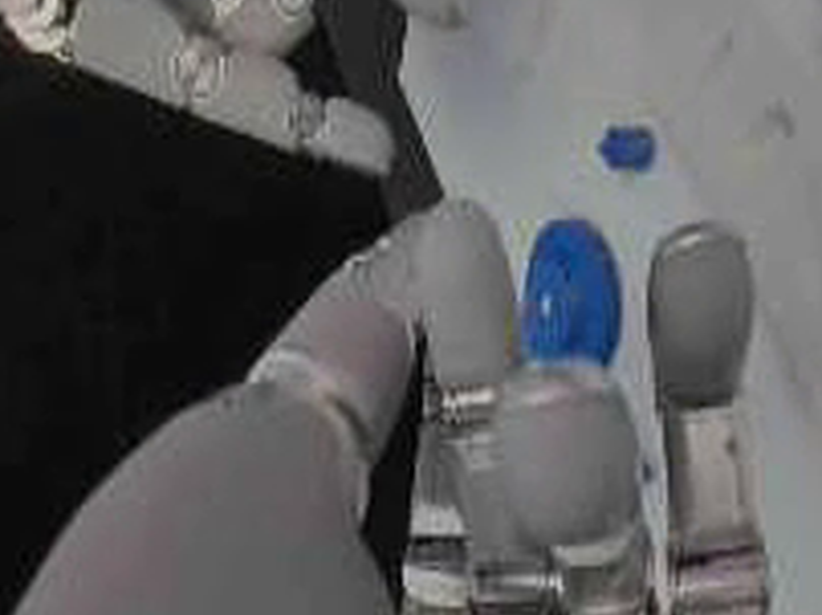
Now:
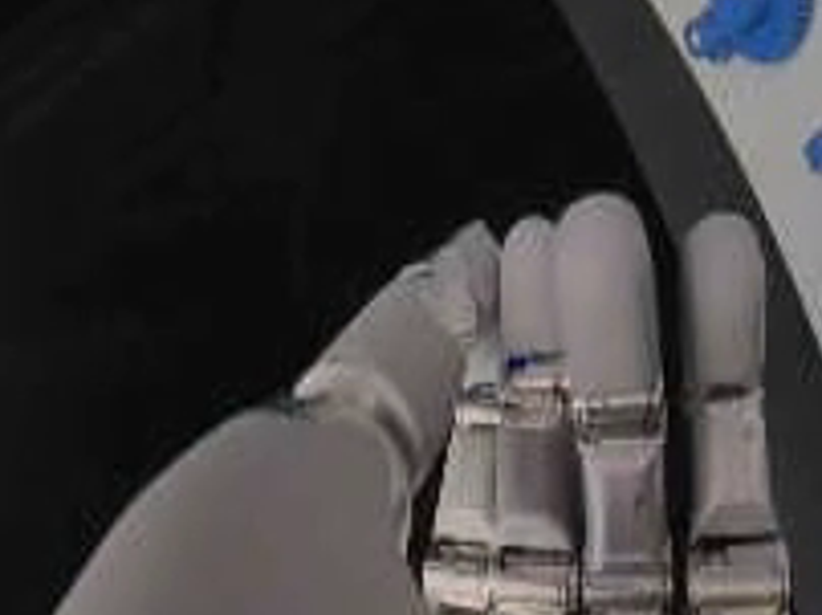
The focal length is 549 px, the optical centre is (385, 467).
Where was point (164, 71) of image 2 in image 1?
[9, 160]
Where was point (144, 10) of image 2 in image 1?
[2, 86]
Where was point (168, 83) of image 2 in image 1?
[10, 175]
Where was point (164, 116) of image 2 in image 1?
[0, 210]
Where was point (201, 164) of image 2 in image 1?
[27, 276]
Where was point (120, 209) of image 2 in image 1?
out of view
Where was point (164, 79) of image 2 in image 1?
[7, 169]
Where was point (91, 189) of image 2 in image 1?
out of view
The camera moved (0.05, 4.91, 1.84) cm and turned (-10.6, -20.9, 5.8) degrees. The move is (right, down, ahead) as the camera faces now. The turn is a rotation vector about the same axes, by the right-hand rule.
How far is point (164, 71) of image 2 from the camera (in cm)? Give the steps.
In image 1: (9, 160)
Lens distortion: too large to triangulate
Depth ≈ 82.7 cm
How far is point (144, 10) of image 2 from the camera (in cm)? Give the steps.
In image 1: (2, 86)
Lens distortion: too large to triangulate
Depth ≈ 88.3 cm
